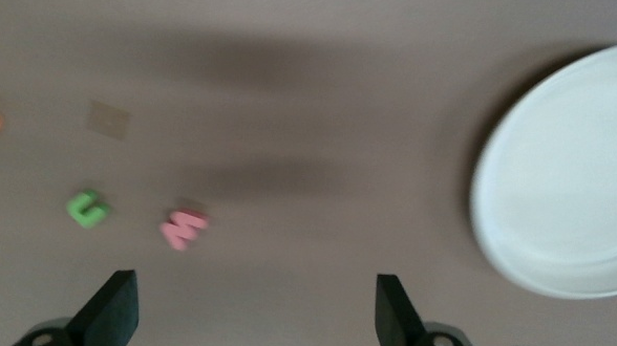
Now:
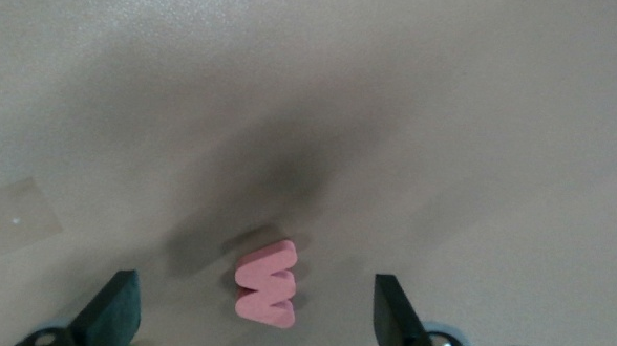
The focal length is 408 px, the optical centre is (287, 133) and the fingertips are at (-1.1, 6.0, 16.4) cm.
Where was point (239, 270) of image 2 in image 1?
[175, 212]
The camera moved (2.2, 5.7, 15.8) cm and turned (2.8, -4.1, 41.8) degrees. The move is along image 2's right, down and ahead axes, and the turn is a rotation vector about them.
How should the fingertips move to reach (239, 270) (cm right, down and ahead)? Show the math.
Match in image 1: (175, 212)
Lens distortion: small
Corrected for the turn = (175, 212) rotated by (-2.8, 4.1, -41.8) degrees = (290, 275)
Disparity in x = 290 - 239 = 51 px
Pixels from centre = 290 - 287 = 3 px
Depth = (focal length · move right - pixels from centre · move ahead) / disparity = (408 · 2.2 - 3 · 15.8) / 51 = (897.6 - 47.4) / 51 = 850.2 / 51 = 16.7 cm
Right of the camera = (x - centre x) · depth / focal length = (239 - 287) · 16.7 / 408 = -2.0 cm
Down from the camera = (y - centre y) · depth / focal length = (270 - 133) · 16.7 / 408 = 5.6 cm
From the fingertips = (right, down, depth) - fingertips = (-2.0, 5.6, 16.7) - (-1.1, 6.0, 16.4) = (-0.9, -0.4, 0.3) cm
If I closed now, would that point be between the fingertips? yes
